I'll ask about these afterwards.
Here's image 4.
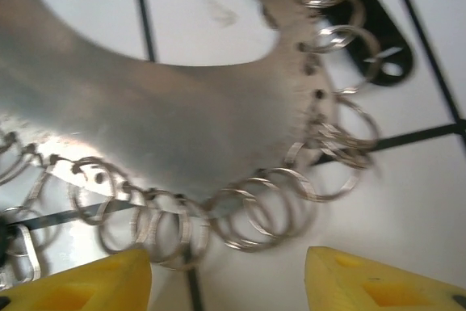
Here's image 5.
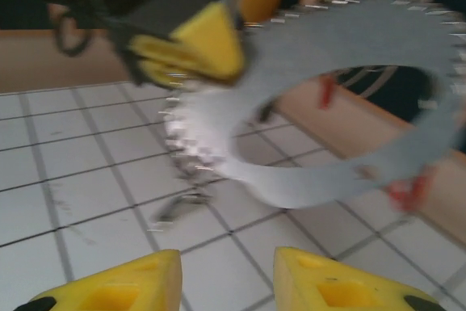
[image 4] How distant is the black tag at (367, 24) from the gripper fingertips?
9.9 cm
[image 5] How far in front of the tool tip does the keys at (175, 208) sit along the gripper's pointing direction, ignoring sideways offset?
30.2 cm
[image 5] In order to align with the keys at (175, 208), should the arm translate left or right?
left
